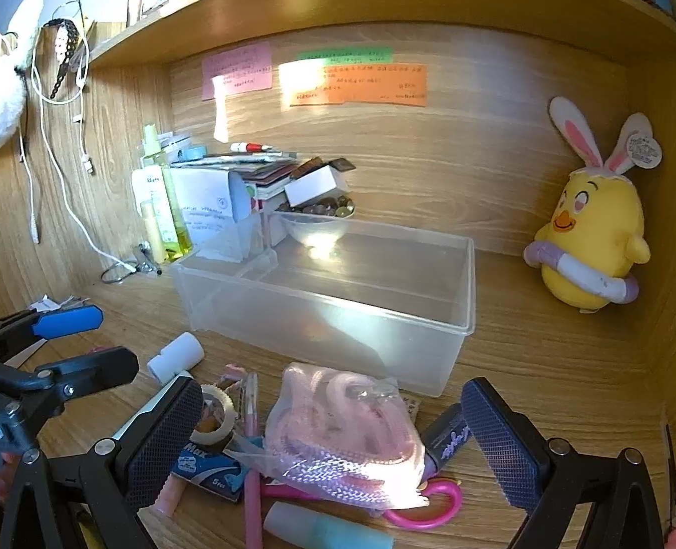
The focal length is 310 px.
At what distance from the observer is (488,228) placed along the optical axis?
424mm

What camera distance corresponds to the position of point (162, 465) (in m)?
0.063

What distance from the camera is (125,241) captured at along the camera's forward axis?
0.449 meters

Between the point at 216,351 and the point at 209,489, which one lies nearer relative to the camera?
the point at 209,489

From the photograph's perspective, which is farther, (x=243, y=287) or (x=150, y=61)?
(x=150, y=61)

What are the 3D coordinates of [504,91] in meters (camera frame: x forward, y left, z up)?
(0.322, -0.226, 0.254)

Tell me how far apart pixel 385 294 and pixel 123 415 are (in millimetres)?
293

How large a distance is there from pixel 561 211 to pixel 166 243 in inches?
21.15

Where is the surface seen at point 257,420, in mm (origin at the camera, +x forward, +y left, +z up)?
(194, 56, -102)

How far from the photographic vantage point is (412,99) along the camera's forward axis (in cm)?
37.5

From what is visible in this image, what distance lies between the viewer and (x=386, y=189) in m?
0.450

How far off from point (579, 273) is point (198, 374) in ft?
1.245

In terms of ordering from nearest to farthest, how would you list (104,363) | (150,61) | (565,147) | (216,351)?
(104,363)
(216,351)
(565,147)
(150,61)

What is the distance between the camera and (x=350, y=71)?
378mm

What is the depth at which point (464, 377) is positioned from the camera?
9.19 inches

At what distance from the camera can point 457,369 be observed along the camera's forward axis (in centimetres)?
24.2

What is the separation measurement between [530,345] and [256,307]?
261 millimetres

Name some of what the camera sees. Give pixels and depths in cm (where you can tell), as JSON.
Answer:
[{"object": "yellow chick plush", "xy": [591, 243], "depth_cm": 24.5}, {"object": "blue tube", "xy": [330, 532], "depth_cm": 12.0}, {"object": "bagged pink cord", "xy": [346, 438]}]
